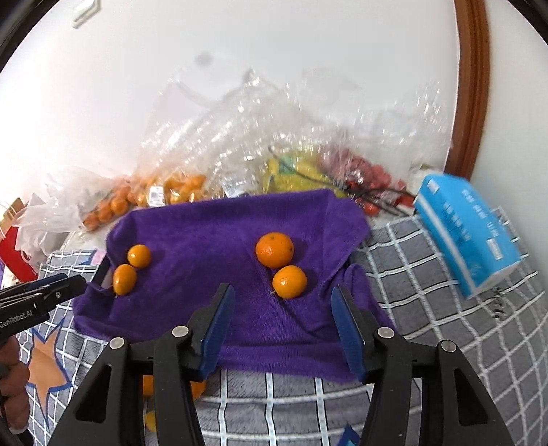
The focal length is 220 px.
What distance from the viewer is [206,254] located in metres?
0.278

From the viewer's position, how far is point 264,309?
0.211 m

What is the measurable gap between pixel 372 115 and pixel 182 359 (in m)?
0.448

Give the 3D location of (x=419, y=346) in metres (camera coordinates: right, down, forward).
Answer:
(0.056, 0.047, 0.063)

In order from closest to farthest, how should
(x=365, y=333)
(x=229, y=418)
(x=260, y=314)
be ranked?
(x=365, y=333), (x=229, y=418), (x=260, y=314)

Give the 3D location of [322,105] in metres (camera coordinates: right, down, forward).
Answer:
(0.086, -0.214, 0.361)

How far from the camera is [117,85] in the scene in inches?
12.25

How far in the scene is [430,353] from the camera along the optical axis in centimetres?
5.8

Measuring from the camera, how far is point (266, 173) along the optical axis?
33.1 cm

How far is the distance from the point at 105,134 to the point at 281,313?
1.709ft

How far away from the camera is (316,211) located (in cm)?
29.2

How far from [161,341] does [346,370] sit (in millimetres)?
148

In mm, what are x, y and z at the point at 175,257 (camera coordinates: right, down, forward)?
(-133, 45, 280)

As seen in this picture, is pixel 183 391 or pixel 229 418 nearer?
pixel 183 391

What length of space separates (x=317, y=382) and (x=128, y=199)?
0.475 meters

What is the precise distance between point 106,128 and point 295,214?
18.25 inches

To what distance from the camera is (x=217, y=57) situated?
1.006ft

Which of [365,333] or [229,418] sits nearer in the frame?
[365,333]

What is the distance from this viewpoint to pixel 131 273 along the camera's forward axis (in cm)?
24.2

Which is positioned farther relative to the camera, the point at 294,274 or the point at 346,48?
the point at 346,48

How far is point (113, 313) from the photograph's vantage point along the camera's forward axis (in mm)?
217

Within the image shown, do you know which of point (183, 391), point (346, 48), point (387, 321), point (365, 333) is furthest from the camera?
point (346, 48)

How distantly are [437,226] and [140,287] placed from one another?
38.5 centimetres
